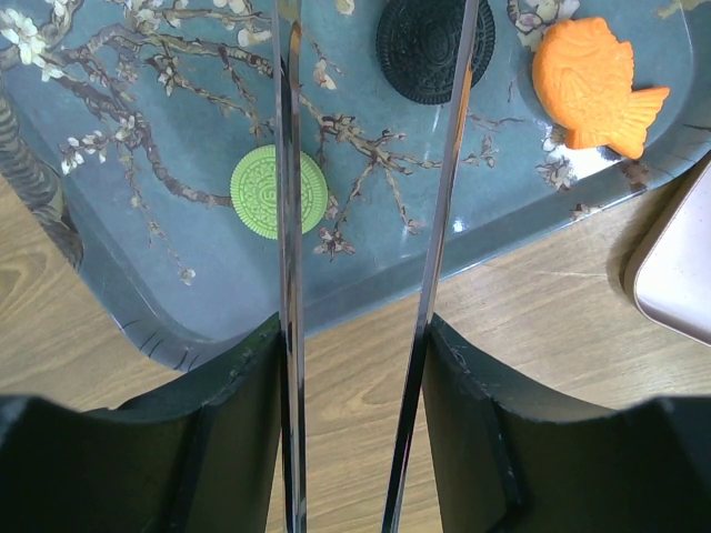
The 3D distance between the orange fish cookie near (x=594, y=83) and the green disc cookie near (x=254, y=193) comes to 5.9 inches.
Of the green disc cookie near (x=254, y=193) and the orange fish cookie near (x=594, y=83), the one farther from the camera is the green disc cookie.
In this image, the depth of the black disc cookie near (x=428, y=39) is roughly 6.7 inches.
